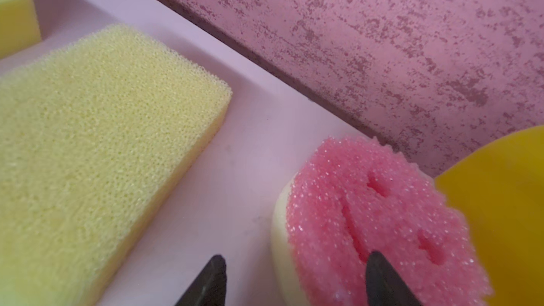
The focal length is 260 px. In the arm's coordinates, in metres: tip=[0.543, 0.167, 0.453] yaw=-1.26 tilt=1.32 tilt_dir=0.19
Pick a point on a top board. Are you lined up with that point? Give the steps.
Top board: pixel (247, 138)
Spot straight below the gripper: (259, 295)
Error right in the picture ~ -0.017 m
Error up in the picture ~ 0.079 m
Picture right, in the arm's axes = (cos(yaw), sin(yaw)) = (cos(-1.26), sin(-1.26)) = (0.306, -0.952)
Picture up, in the arm's axes = (-sin(yaw), cos(yaw)) = (0.952, 0.306)
Move = error right * picture right + error up * picture up = -0.017 * (0.306, -0.952) + 0.079 * (0.952, 0.306) = (0.070, 0.040) m
Target = tip + move = (0.543, 0.167) + (0.070, 0.040) = (0.613, 0.207) m
Distance to move = sqrt(0.070**2 + 0.040**2) = 0.081 m
Lined up (within 0.02 m)? 0.081 >= 0.02, so no
